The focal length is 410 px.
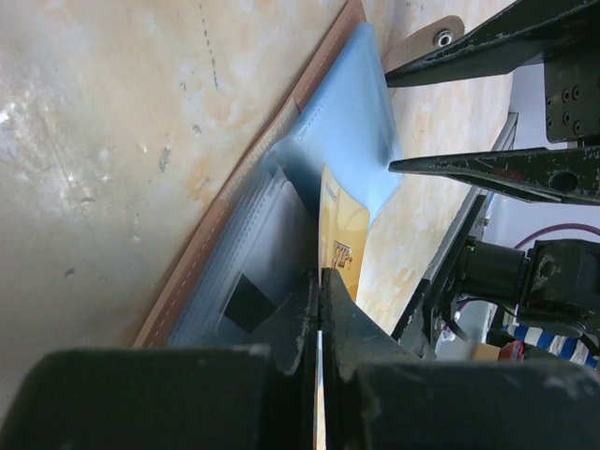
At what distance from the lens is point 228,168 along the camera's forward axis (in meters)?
0.126

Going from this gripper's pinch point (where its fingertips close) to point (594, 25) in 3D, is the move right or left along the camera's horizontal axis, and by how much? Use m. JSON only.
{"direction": "right", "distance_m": 0.101}

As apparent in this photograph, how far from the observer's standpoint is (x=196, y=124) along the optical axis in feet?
0.368

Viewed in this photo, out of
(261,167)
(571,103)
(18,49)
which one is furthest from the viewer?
(571,103)

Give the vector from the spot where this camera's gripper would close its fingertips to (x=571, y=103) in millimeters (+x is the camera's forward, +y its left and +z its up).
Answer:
(21, -111, 72)

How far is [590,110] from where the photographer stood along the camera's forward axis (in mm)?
159

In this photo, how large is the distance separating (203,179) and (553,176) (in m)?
0.122

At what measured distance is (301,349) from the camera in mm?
76

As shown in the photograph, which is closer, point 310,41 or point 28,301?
point 28,301

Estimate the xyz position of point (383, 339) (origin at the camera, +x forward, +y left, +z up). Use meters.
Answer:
(0.082, -0.017, -0.023)

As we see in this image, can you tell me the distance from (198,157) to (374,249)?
0.150m

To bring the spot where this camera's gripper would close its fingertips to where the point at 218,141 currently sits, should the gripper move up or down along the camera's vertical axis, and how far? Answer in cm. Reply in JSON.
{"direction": "up", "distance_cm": 4.4}

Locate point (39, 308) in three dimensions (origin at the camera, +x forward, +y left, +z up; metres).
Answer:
(0.089, 0.056, -0.018)

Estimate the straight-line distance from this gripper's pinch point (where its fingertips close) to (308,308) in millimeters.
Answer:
47

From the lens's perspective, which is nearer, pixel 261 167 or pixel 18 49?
pixel 18 49

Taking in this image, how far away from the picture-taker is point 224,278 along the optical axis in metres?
0.112

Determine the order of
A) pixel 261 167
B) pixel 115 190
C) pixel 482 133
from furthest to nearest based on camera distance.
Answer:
pixel 482 133
pixel 261 167
pixel 115 190

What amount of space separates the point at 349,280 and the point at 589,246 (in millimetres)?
299

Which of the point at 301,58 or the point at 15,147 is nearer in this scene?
the point at 15,147

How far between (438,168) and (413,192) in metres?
0.105

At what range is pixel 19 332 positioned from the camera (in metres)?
0.086

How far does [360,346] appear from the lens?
3.07 inches

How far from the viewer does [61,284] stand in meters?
0.091

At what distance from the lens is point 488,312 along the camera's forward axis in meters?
0.857

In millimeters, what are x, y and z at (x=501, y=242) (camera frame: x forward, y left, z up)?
(761, -389, -33)

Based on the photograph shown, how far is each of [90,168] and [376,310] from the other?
0.708 ft

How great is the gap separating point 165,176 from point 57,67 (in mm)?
35
